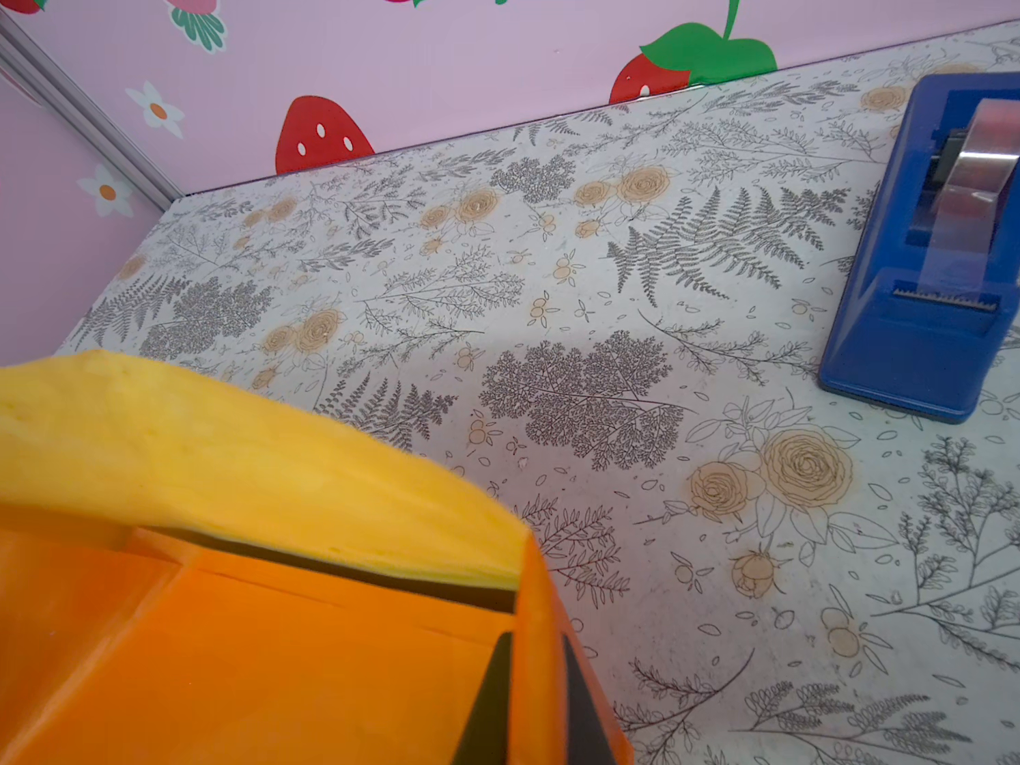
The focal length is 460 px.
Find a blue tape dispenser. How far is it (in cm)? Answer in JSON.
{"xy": [930, 300], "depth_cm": 17.8}
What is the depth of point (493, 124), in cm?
50.6
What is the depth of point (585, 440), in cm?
26.6
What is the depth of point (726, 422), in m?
0.247
